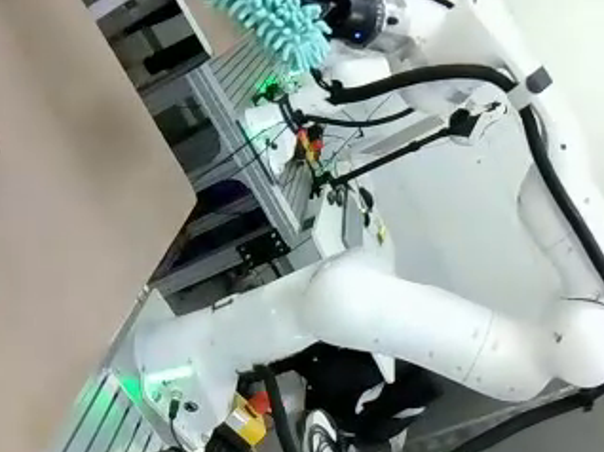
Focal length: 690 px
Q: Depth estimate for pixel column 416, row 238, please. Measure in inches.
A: Looks like 155.2 in.
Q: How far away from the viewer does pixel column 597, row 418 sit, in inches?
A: 127.1 in, roughly.
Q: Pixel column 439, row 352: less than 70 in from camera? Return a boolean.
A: True
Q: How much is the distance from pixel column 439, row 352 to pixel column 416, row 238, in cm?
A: approx 311.0 cm
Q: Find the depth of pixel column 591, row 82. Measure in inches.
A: I'd estimate 134.4 in.
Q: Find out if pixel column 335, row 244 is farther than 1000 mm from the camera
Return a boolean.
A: True
